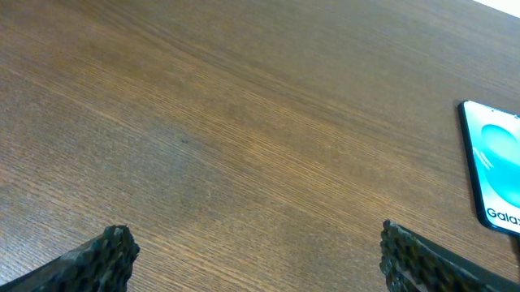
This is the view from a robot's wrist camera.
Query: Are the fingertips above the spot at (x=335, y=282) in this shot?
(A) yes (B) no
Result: (A)
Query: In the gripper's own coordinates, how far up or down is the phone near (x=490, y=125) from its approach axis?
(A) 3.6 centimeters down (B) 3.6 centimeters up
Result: (A)
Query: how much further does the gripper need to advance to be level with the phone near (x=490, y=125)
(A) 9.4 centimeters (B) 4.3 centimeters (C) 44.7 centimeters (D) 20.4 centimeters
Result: (D)
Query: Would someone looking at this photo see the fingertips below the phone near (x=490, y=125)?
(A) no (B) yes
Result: (B)
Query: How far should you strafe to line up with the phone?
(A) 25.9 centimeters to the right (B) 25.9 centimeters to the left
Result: (A)
